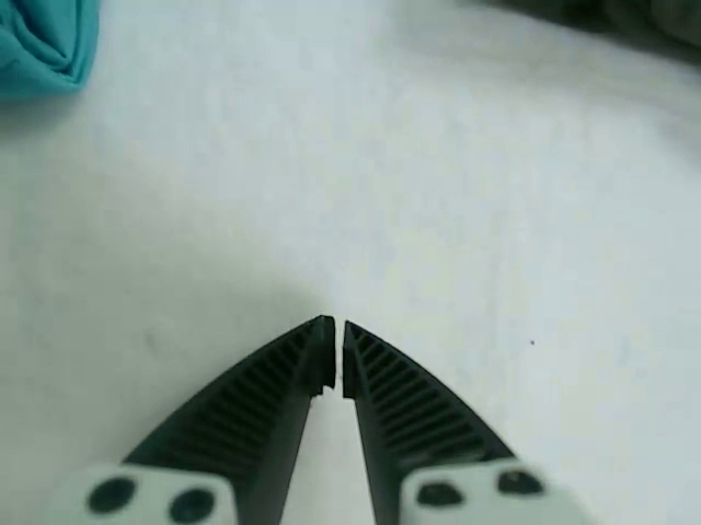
If I'm looking through this camera, how far away is the table located at (x=493, y=197)?
5.8 inches
Distance from camera to point (x=12, y=434): does it exceed 3 inches?
Yes
What's the distance from my viewpoint to point (x=652, y=147)?
6.2 inches
What distance is point (x=133, y=422) from the camera at?
5.1 inches
Not the pixel distance, the real one: how far is point (x=673, y=476) from the table located at (x=493, y=197)?
4.0 inches
Taking depth into account, what's the distance between point (x=12, y=434) and point (x=121, y=83)?
3.8 inches
Is it point (x=673, y=476) or point (x=32, y=342) that's closer to the camera?
Point (x=32, y=342)
